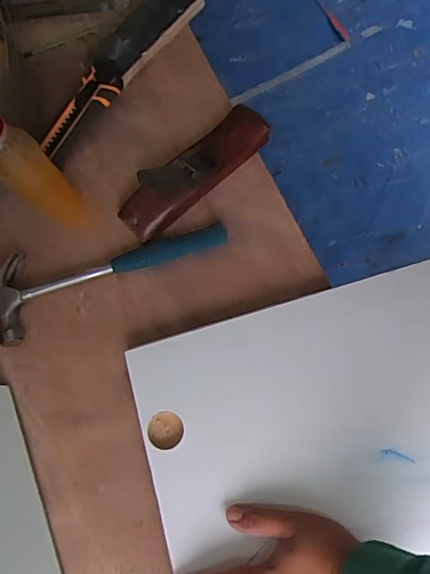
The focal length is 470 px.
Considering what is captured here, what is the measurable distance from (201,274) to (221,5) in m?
1.19

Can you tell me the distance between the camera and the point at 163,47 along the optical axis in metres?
0.61

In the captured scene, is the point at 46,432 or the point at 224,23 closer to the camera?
the point at 46,432

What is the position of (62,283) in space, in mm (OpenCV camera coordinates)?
(-166, -4, 521)

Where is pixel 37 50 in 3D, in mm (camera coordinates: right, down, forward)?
(-240, -320, 646)

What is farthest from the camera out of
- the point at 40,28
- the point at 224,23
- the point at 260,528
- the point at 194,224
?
the point at 224,23

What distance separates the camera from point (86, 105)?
56.2 centimetres

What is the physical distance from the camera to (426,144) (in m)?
1.22

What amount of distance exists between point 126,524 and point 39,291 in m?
0.26

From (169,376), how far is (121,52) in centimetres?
40.2

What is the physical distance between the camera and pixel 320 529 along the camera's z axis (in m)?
0.39

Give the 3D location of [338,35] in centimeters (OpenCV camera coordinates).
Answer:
(35.5, -72.3, 133.7)

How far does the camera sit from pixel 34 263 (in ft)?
1.80

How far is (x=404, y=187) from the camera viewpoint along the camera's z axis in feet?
3.90

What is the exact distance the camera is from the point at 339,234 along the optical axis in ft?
3.84

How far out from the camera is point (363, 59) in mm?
1312

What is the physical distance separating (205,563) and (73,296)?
0.30 meters

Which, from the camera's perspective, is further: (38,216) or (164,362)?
(38,216)

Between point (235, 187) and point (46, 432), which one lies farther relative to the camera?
point (235, 187)

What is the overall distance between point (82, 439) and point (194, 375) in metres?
0.13

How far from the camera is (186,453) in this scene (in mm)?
459

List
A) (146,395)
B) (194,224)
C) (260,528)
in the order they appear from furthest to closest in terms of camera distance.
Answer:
(194,224) > (146,395) > (260,528)

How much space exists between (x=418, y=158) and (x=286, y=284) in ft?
2.94
